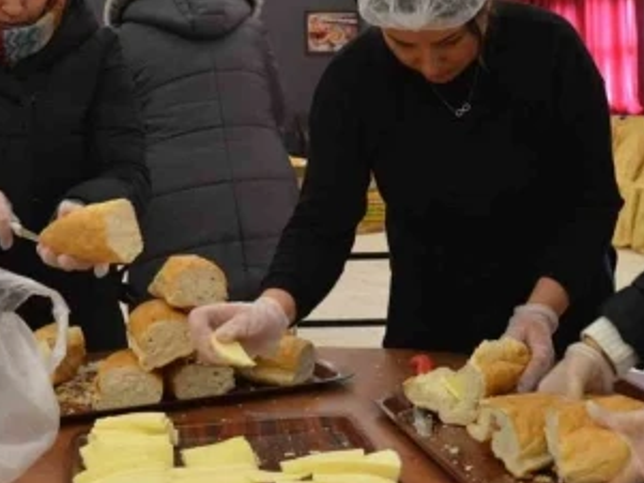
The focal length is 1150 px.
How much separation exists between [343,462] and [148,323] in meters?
0.63

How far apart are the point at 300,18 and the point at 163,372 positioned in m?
13.2

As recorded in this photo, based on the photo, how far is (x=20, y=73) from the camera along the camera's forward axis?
8.05 ft

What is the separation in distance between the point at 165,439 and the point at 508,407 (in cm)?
50

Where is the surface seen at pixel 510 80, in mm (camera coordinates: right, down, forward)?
(372, -319, 2257)

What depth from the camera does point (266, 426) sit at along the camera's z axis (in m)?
1.82

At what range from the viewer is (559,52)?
7.43 ft

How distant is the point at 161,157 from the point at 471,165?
1487 mm

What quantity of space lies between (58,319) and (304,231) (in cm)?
63

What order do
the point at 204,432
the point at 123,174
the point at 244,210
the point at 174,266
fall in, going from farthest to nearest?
the point at 244,210
the point at 123,174
the point at 174,266
the point at 204,432

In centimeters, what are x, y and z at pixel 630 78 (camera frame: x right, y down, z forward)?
(317, -168, 1172)

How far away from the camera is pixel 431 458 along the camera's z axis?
5.48 feet

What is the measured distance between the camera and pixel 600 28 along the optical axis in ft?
39.1

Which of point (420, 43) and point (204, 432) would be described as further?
point (420, 43)

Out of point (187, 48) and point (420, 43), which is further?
point (187, 48)

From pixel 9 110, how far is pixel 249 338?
0.80 metres

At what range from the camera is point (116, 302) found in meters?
2.66

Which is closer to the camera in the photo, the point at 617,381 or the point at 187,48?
the point at 617,381

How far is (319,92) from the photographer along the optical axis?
2.40 m

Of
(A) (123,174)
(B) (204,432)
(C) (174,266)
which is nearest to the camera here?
(B) (204,432)

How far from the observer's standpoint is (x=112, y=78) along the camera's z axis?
8.44 ft

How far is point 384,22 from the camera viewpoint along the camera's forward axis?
211 centimetres

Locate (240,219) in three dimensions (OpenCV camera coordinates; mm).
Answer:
(-249, -70, 3535)
